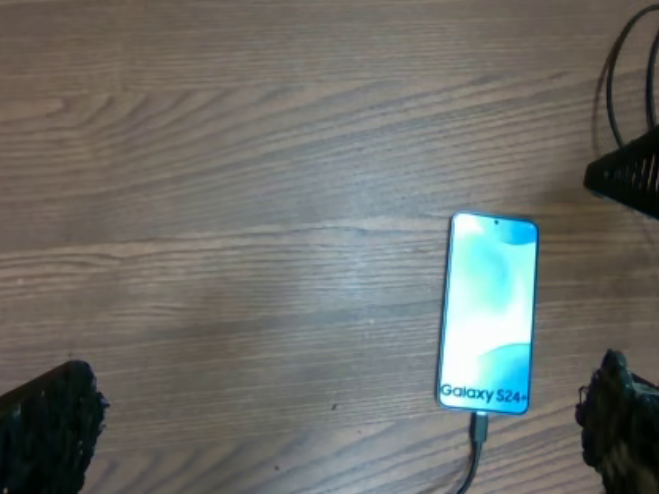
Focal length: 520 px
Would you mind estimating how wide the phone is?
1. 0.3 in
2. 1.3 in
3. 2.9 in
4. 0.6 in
3
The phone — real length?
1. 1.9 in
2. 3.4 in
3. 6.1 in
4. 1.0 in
3
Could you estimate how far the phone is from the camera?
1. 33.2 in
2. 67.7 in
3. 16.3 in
3
